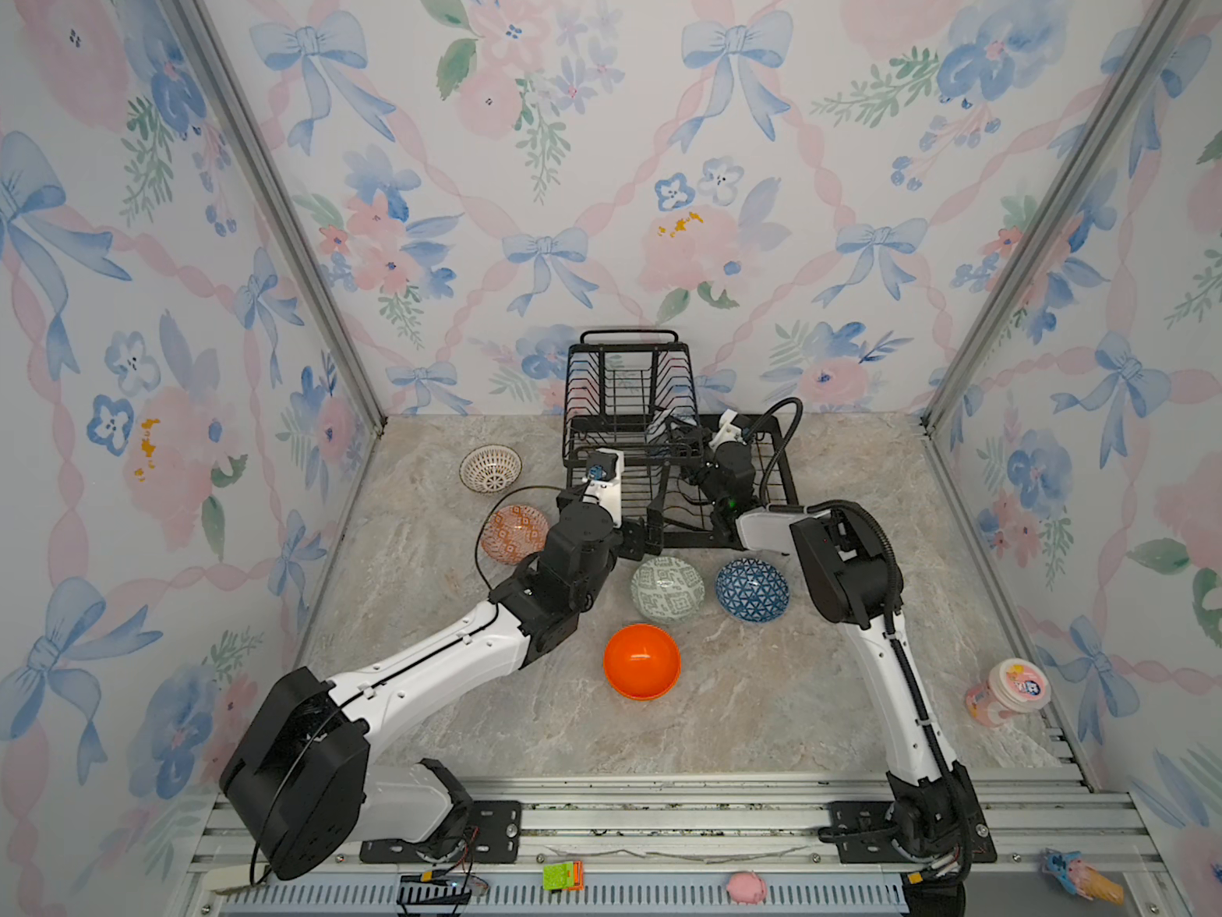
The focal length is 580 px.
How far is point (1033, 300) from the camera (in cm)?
96.8
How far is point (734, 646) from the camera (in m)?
0.921
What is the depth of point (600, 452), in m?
0.691
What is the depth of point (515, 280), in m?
1.021
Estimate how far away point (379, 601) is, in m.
0.970
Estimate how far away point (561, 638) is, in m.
0.611
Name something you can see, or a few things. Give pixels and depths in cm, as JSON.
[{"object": "green patterned bowl", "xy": [668, 589], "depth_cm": 96.1}, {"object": "white lattice bowl", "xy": [492, 469], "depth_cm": 111.6}, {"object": "dark blue patterned bowl", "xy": [754, 591], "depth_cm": 96.3}, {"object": "orange plastic bowl", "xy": [642, 661], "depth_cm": 87.3}]
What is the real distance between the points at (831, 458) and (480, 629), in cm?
84.6
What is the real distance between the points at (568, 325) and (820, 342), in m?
0.482
